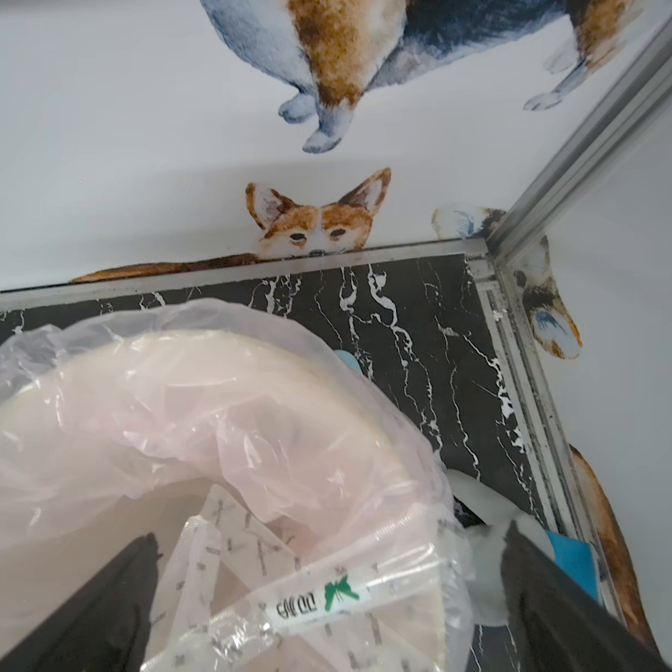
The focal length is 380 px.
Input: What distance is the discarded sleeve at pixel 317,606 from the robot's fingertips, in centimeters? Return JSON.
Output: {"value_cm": 6.6}
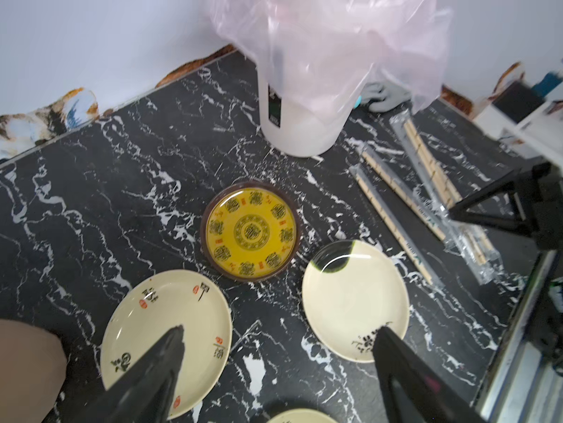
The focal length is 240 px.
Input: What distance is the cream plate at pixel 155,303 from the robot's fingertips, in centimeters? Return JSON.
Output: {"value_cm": 27.4}
